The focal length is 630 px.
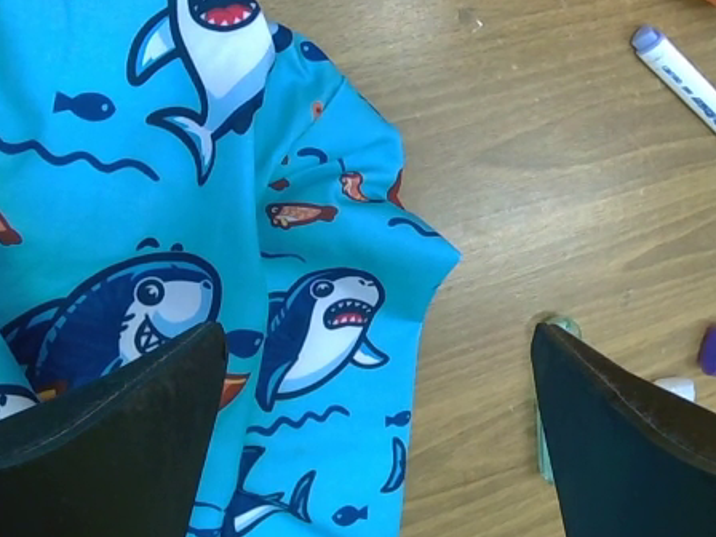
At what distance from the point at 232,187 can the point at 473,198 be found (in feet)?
0.379

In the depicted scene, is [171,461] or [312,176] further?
[312,176]

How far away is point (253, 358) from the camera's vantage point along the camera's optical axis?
0.206 metres

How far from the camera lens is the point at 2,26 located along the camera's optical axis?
0.176 m

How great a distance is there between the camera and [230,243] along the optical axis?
193 mm

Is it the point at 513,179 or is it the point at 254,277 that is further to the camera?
the point at 513,179

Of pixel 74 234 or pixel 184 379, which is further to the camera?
pixel 74 234

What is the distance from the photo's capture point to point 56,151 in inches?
7.59

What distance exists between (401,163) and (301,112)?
0.046m

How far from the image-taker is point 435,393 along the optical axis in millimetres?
284

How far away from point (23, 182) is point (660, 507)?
18.2 centimetres

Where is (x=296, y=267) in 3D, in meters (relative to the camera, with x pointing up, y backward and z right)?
(0.000, -0.233, -0.022)

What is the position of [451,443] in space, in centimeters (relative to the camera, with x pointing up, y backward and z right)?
(-8.2, -29.3, 4.4)

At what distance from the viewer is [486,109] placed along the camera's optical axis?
257 millimetres

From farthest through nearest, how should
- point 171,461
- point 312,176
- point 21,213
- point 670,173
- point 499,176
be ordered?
point 670,173
point 499,176
point 312,176
point 21,213
point 171,461

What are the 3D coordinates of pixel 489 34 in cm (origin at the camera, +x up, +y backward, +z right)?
(9.5, -25.0, 5.4)

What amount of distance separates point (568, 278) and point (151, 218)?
185 millimetres

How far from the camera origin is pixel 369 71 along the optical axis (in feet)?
0.795

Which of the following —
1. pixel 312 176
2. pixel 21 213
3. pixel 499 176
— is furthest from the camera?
pixel 499 176

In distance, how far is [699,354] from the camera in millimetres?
317

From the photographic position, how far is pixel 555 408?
0.422ft

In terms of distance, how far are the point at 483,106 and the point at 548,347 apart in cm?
15.0

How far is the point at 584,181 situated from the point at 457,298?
78mm
